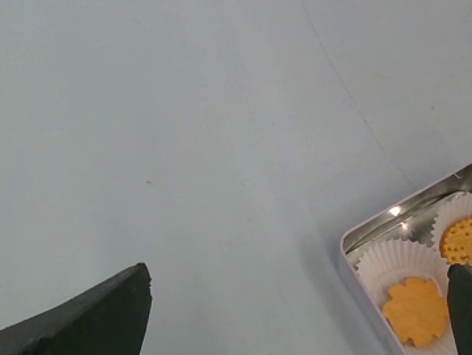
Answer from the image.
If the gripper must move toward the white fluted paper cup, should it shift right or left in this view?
Right
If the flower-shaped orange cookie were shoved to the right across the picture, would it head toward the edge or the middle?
The edge
